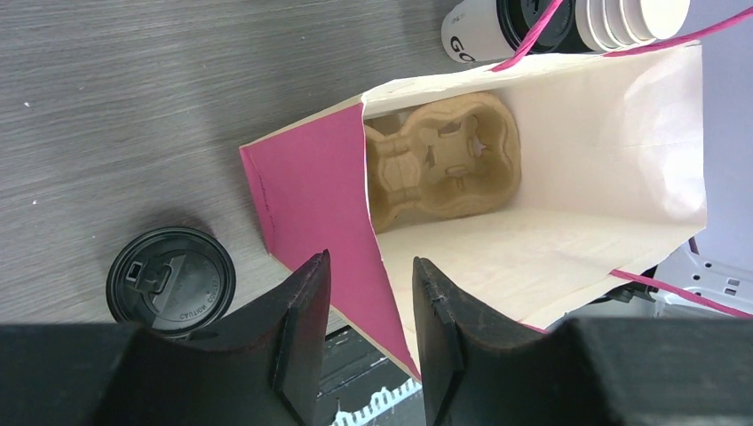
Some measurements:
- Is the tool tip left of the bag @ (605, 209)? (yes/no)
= yes
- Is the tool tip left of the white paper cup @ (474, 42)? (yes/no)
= yes
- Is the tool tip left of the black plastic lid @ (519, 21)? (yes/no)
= yes
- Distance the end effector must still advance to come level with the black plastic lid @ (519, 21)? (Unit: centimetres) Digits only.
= 26.9
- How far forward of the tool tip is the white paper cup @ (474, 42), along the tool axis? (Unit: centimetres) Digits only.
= 31.1
